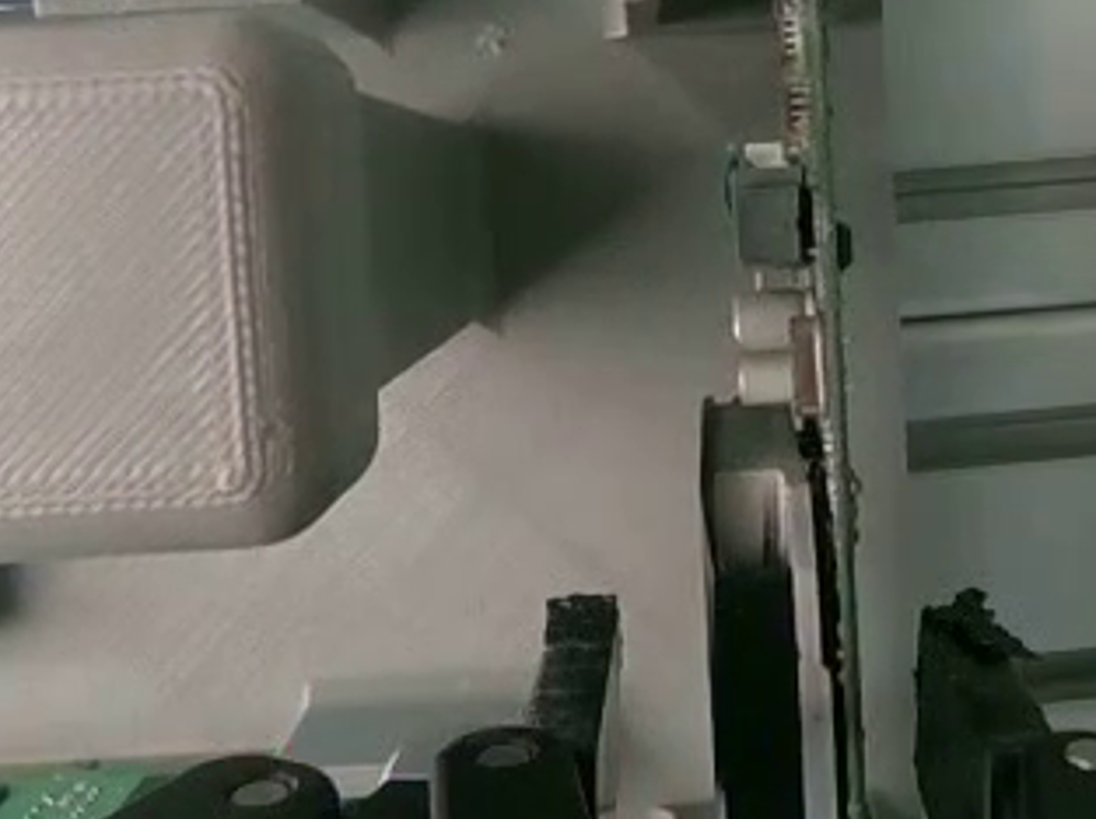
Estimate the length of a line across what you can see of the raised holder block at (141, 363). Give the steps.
True span ≈ 2.8 cm
Opposite edges: (118, 20), (155, 550)
Span in pixels = sqrt((155 - 118)^2 + (550 - 20)^2) = 531 px
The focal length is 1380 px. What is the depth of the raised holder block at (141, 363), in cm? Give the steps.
Distance = focal length * true span / span in pixels = 1380 * 2.8 / 531 = 7.3 cm
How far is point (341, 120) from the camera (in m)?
0.081
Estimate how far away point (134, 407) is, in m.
0.071
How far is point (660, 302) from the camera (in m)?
0.214
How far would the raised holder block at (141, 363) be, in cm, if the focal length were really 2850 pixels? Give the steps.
Distance = focal length * true span / span in pixels = 2850 * 2.8 / 531 = 15.0 cm
